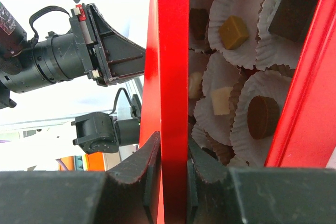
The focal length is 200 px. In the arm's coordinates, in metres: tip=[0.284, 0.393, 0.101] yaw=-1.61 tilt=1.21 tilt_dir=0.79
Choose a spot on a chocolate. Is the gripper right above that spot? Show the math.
Chocolate: at (262, 116)
Where the gripper would land: (258, 123)
Error right in the picture ~ 0.005 m
Error up in the picture ~ 0.007 m
Picture right, in the arm's axes = (cos(yaw), sin(yaw)) = (cos(-1.61), sin(-1.61)) = (-0.039, -0.999)
Picture up, in the arm's axes = (-sin(yaw), cos(yaw)) = (0.999, -0.039)
Move = error right * picture right + error up * picture up = 0.005 * (-0.039, -0.999) + 0.007 * (0.999, -0.039) = (0.007, -0.005) m
New position = tip + move = (0.284, 0.393) + (0.007, -0.005) = (0.291, 0.388) m
Distance to move = sqrt(0.007**2 + (-0.005)**2) = 0.009 m
Lined up (within 0.02 m)? 0.009 < 0.02, so yes
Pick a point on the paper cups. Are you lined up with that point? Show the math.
Paper cups: at (217, 51)
Where the gripper would land: (258, 123)
Error right in the picture ~ -0.063 m
Error up in the picture ~ 0.071 m
Picture right, in the arm's axes = (cos(yaw), sin(yaw)) = (cos(-1.61), sin(-1.61)) = (-0.039, -0.999)
Picture up, in the arm's axes = (-sin(yaw), cos(yaw)) = (0.999, -0.039)
Move = error right * picture right + error up * picture up = -0.063 * (-0.039, -0.999) + 0.071 * (0.999, -0.039) = (0.073, 0.060) m
New position = tip + move = (0.284, 0.393) + (0.073, 0.060) = (0.357, 0.453) m
Distance to move = sqrt(0.073**2 + 0.060**2) = 0.094 m
Lined up (within 0.02 m)? 0.094 >= 0.02, so no
